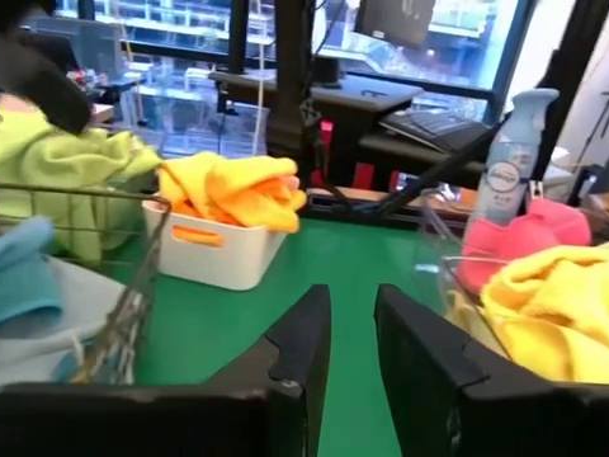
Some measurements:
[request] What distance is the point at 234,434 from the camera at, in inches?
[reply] 1.4
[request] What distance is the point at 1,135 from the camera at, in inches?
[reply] 16.1
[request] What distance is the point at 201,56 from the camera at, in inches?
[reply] 123.9
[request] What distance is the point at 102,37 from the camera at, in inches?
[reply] 89.4
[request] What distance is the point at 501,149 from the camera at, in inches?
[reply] 21.0
